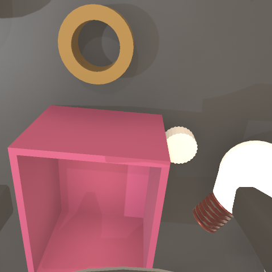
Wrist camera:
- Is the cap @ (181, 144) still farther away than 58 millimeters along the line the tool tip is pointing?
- yes
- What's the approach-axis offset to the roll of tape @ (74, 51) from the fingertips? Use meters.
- ~0.091 meters
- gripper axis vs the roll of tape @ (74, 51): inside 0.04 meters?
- no
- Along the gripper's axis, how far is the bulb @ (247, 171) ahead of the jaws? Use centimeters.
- ~6.2 centimeters
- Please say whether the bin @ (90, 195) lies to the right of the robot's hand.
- no
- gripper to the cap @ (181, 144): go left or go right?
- right
